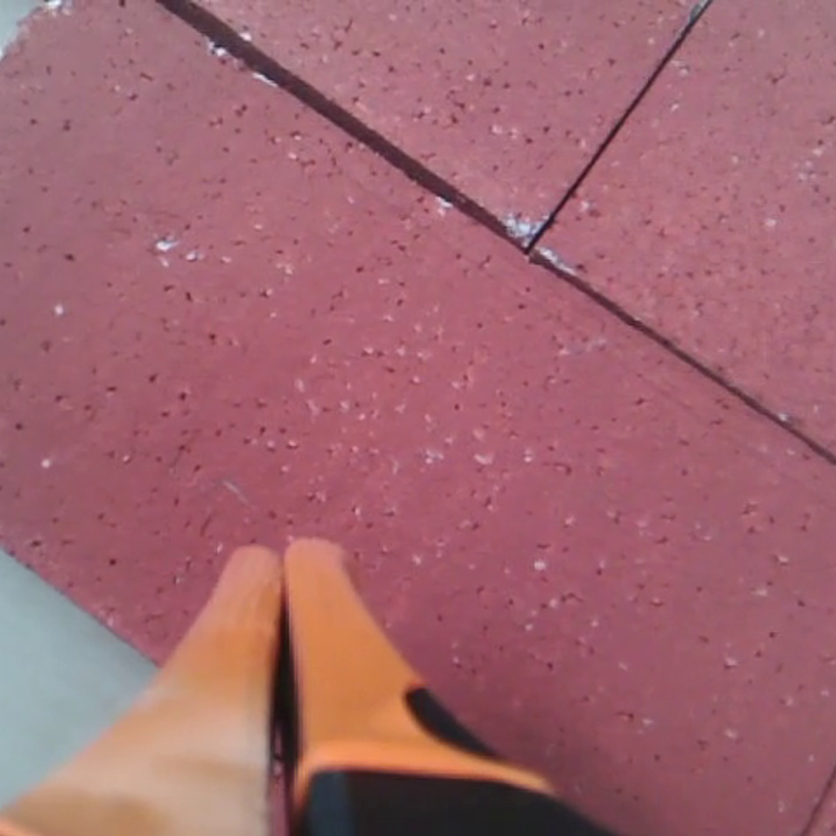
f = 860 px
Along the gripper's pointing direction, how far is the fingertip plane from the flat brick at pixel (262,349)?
0.076 m
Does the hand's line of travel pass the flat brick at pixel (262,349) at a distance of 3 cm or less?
yes
